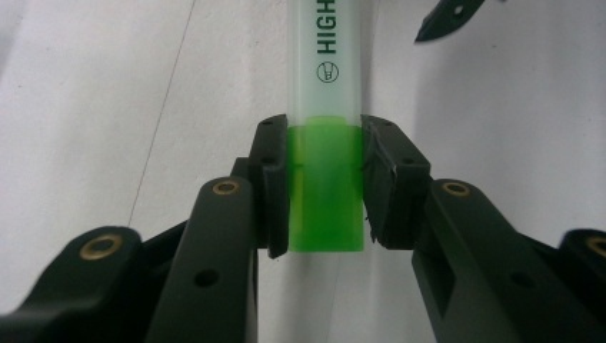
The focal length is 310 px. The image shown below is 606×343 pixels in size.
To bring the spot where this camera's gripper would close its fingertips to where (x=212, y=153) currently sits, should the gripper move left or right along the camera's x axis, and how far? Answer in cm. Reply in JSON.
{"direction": "left", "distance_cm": 4.6}

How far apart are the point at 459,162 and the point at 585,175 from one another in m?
0.053

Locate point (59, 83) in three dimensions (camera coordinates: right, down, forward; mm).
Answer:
(-119, -43, 151)

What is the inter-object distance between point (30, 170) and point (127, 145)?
0.153 ft

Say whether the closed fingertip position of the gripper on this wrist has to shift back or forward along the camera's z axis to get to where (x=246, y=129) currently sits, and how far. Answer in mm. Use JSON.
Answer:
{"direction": "forward", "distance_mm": 34}

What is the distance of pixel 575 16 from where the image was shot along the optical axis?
0.482 feet

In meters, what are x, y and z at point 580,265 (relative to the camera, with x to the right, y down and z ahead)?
(0.054, 0.018, 0.060)

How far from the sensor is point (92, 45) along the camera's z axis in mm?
154

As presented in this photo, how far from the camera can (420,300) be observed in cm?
12.4

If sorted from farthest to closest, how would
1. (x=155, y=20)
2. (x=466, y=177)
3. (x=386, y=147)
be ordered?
(x=155, y=20), (x=466, y=177), (x=386, y=147)

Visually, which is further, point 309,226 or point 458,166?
point 458,166

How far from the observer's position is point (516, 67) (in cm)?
14.3

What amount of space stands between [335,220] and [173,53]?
0.120 m

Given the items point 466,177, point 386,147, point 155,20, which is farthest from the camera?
point 155,20

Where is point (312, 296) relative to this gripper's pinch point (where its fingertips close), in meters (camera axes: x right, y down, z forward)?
(-0.001, 0.056, 0.019)

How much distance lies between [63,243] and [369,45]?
166 millimetres

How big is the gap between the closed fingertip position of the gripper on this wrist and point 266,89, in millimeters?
55

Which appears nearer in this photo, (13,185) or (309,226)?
(309,226)

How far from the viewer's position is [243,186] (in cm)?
7.8

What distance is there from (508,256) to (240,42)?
5.53 inches

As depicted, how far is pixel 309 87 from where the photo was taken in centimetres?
9.3

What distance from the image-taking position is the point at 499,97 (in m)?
0.140

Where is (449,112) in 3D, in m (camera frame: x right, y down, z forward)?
(0.066, -0.027, 0.140)

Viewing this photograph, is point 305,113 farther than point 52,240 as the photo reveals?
No

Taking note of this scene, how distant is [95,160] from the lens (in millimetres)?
142

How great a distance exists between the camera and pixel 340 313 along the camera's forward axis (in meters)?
0.125
